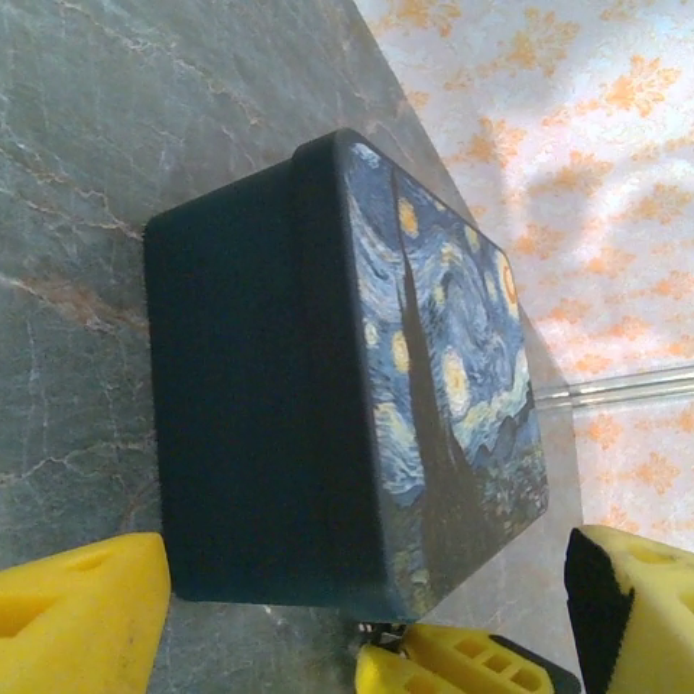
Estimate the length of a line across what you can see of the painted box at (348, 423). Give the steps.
Physical size ≈ 12.0 cm
Opposite edges: (328, 136), (363, 619)
Size in pixels = √((363 − 328)² + (619 − 136)²) = 484 px
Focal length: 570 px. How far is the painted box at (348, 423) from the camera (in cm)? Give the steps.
Depth = focal length × physical size / size in pixels = 570 × 12.0 / 484 = 14.1 cm
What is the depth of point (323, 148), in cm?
14.6
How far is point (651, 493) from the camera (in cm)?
77.5
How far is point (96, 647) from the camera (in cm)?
7.2
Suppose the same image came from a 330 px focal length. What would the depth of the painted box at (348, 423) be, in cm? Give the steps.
Depth = focal length × physical size / size in pixels = 330 × 12.0 / 484 = 8.2 cm
